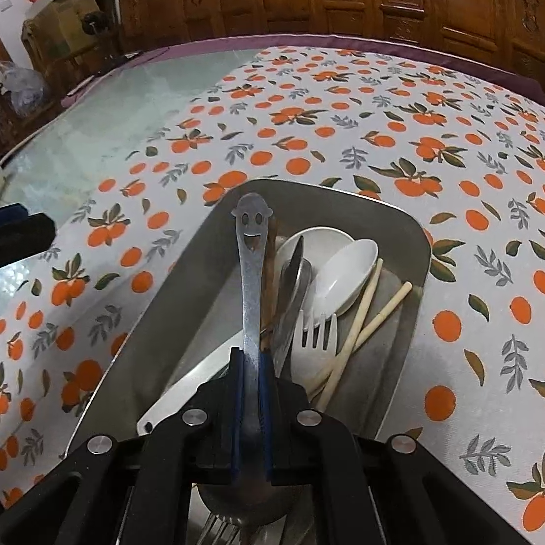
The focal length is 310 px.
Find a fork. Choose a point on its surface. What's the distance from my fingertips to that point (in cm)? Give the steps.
Where the fingertips would meet: pixel (252, 367), depth ≈ 12.9 cm
Fork: pixel (310, 356), depth ≈ 15.9 cm
Ahead = object depth - fingertip depth = 15.9 - 12.9 = 3.0 cm
Right of the fingertips ≈ 3.2 cm
Down from the fingertips ≈ 0.3 cm
Total distance = √(ahead² + right² + down²) = √(3.0² + 3.2² + 0.3²) = 4.4 cm
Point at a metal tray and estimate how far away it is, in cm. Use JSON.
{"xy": [196, 309], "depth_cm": 18.7}
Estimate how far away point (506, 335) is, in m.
0.145
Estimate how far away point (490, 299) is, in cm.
16.0
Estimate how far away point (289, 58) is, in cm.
43.4
